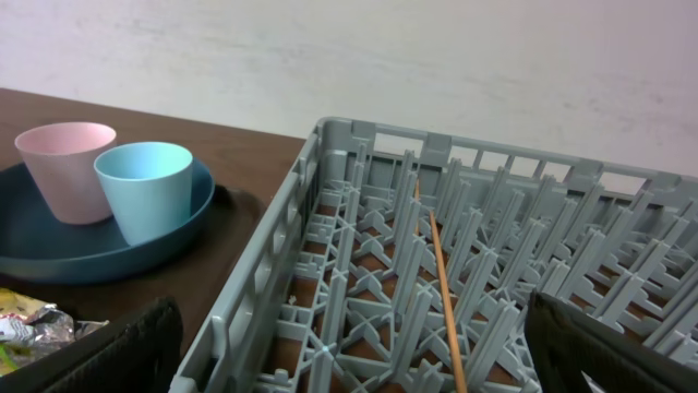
How much lateral travel brings the tool tip in line with the grey rack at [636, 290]?
Measured left/right from the fingertips, the grey rack sits 9.6 inches right.
How far are you from the light blue cup? Measure from the fingertips.
The straight-line distance between the gripper tips and the light blue cup is 12.4 inches.
In the left-right direction, how far is the plate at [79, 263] from the fingers?
The lateral offset of the plate from the gripper fingertips is 7.6 inches left.
How far ahead, along the approach direction, is the plate from the gripper fingers?
The remaining forward travel before the fingers are even with the plate is 5.3 inches.
